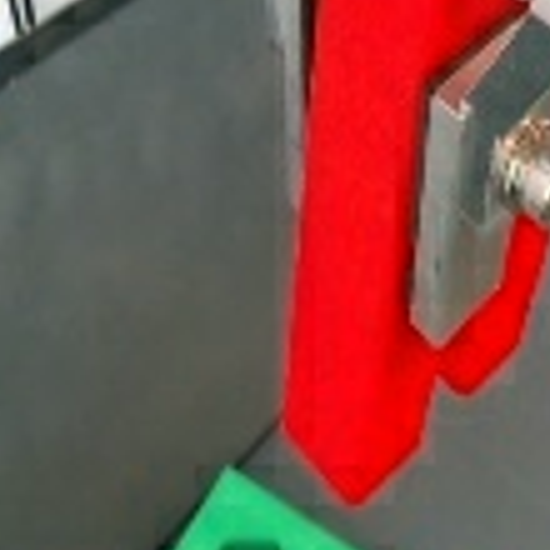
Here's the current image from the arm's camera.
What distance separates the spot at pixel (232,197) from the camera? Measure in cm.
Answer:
49.8 cm.
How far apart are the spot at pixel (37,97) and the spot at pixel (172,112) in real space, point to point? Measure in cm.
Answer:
7.7 cm.
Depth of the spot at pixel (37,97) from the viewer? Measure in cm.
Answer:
44.9 cm.
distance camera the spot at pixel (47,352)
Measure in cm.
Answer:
43.7 cm.
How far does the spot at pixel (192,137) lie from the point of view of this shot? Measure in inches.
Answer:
19.2 in.
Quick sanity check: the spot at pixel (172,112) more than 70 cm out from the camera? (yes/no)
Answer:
No.
